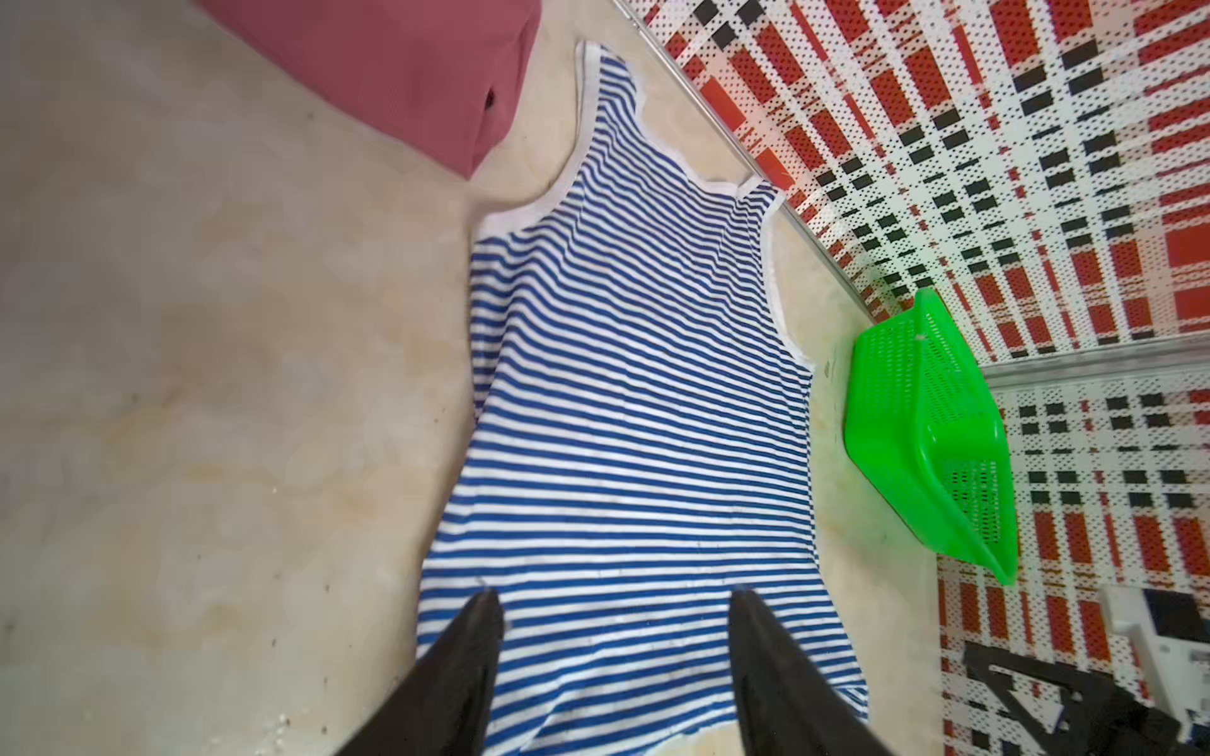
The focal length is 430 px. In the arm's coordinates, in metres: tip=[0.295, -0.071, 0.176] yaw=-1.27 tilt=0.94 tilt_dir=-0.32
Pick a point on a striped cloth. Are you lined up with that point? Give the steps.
Striped cloth: at (632, 497)
Going straight down, the gripper lands at: (402, 546)
Error right in the image ~ 0.156 m
Error up in the image ~ 0.022 m
Image right, in the arm's axes = (cos(yaw), sin(yaw)) = (cos(-1.27), sin(-1.27)) = (0.296, -0.955)
Image up, in the arm's axes = (-sin(yaw), cos(yaw)) = (0.955, 0.296)
Move = error right * image right + error up * image up = 0.156 * (0.296, -0.955) + 0.022 * (0.955, 0.296) = (0.067, -0.142) m
Goal = tip + move = (0.295, -0.071) + (0.067, -0.142) = (0.362, -0.213) m
Length of the move = sqrt(0.067**2 + (-0.142)**2) = 0.157 m
Lined up (within 0.02 m)? 0.157 >= 0.02, so no
